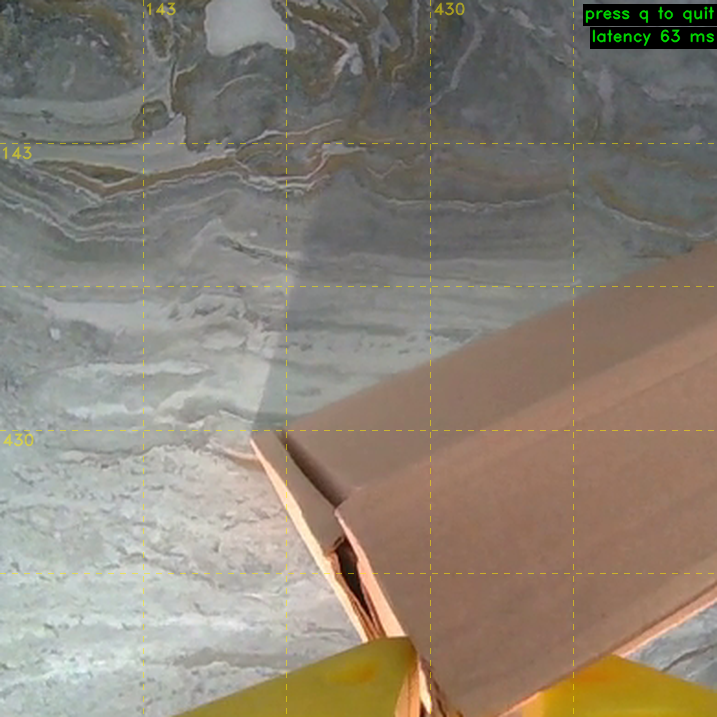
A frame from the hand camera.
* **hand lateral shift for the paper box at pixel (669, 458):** Right by 28 millimetres
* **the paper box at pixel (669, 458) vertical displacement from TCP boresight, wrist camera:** Up by 22 millimetres
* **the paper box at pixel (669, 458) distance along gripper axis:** 18 millimetres
